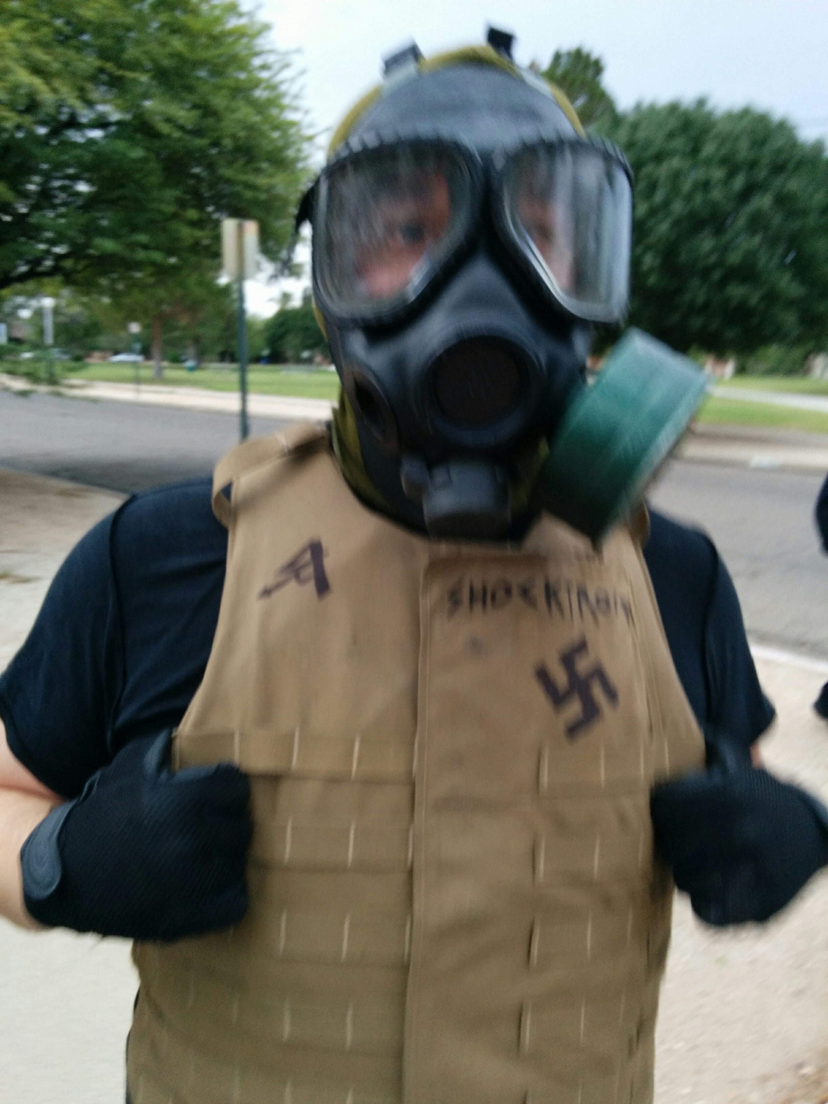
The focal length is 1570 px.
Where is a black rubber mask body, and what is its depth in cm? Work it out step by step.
Pixel: (461, 334)
Opposite edges: (448, 535), (478, 65)
Size in pixels = sqrt((478 - 448)^2 + (535 - 65)^2) = 471 px
True size ≈ 26.0 cm
Distance = focal length * true size / size in pixels = 1570 * 26.0 / 471 = 86.7 cm
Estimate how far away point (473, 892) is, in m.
0.846
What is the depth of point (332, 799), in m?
0.850
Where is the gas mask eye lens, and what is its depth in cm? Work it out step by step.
Pixel: (389, 224)
Opposite edges: (329, 308), (448, 145)
Size in pixels = sqrt((448 - 329)^2 + (308 - 145)^2) = 202 px
True size ≈ 11.5 cm
Distance = focal length * true size / size in pixels = 1570 * 11.5 / 202 = 89.4 cm
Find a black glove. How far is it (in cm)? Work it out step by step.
Pixel: (143, 850)
Opposite edges: (24, 890), (247, 815)
Size in pixels = sqrt((247 - 24)^2 + (890 - 815)^2) = 235 px
True size ≈ 12.5 cm
Distance = focal length * true size / size in pixels = 1570 * 12.5 / 235 = 83.5 cm
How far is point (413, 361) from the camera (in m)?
0.853
